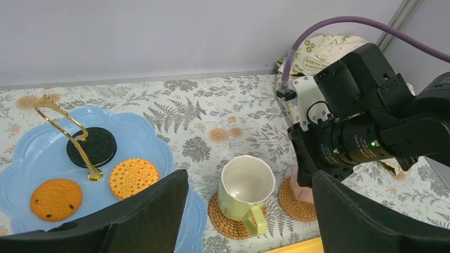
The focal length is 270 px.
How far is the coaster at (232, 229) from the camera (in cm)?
47.8
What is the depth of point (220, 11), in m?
0.585
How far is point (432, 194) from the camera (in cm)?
62.5
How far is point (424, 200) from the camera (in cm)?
60.7
